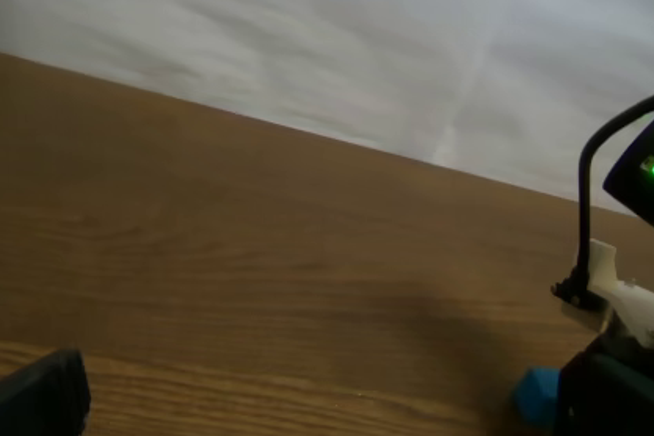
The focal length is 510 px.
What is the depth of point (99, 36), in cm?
56.2
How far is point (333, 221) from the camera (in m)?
0.48
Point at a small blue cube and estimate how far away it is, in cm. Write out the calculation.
Position in the image: (535, 394)
Edges: (532, 424), (539, 368)
Size in the image = √((539 - 532)² + (424 - 368)²) = 56 px
Real size ≈ 3.7 cm
Depth = focal length × real size / size in the image = 510 × 3.7 / 56 = 33.7 cm
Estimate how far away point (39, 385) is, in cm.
8.4
